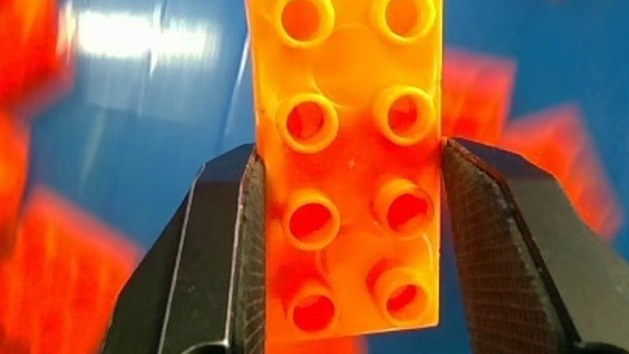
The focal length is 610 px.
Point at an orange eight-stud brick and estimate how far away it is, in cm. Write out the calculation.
Position in the image: (345, 170)
Opposite edges: (262, 157), (438, 150)
Apparent span = √((438 − 262)² + (157 − 150)²) = 176 px
True span ≈ 2.8 cm
Distance from the camera = focal length × true span ÷ apparent span = 610 × 2.8 ÷ 176 = 9.7 cm
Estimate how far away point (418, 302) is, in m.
0.099
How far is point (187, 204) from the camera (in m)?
0.075
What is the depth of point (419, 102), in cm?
9.4
